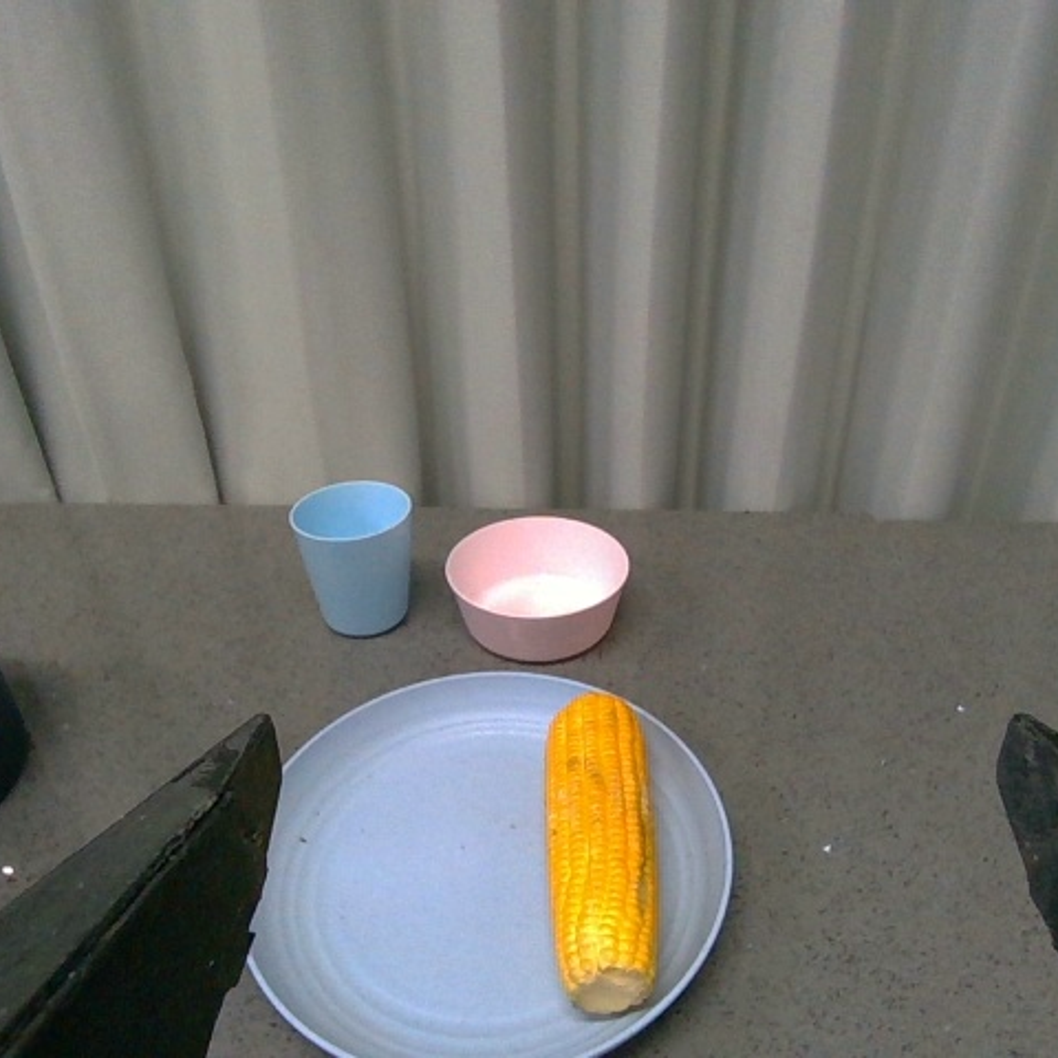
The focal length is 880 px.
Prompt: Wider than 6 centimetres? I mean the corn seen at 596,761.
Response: No

